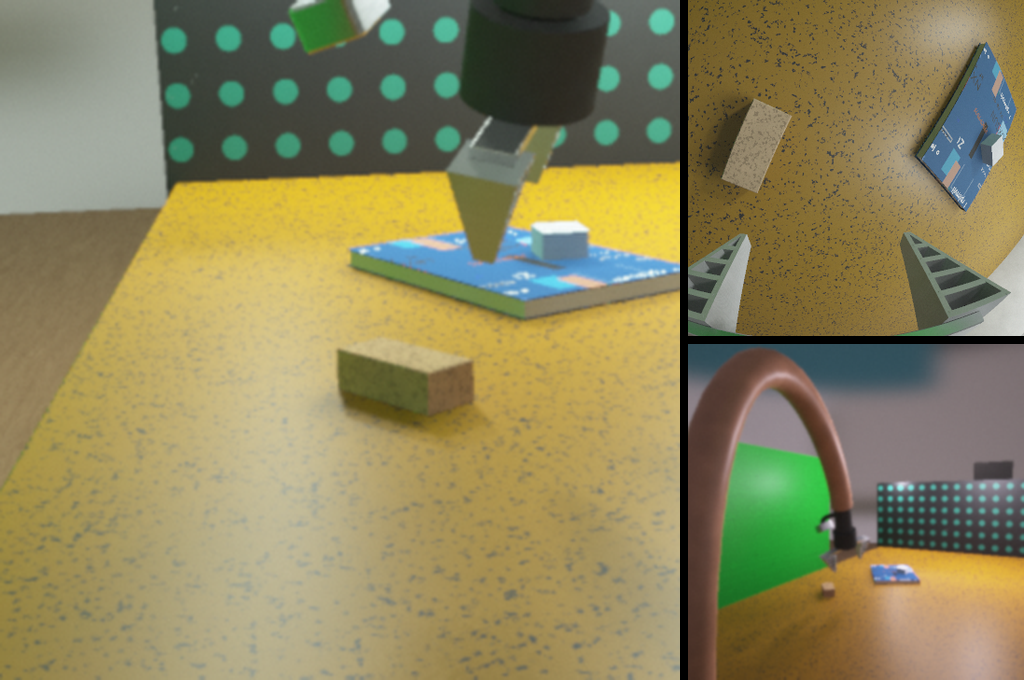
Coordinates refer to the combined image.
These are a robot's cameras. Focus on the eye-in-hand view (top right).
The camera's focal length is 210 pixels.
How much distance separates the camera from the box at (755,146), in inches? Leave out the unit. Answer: 5.4
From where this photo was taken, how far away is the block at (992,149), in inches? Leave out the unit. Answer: 9.5
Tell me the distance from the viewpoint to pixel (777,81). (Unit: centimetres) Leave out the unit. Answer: 15.0
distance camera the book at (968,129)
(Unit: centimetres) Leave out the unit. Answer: 23.7
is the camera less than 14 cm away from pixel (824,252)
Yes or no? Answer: No
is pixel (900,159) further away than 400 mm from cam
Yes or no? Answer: No
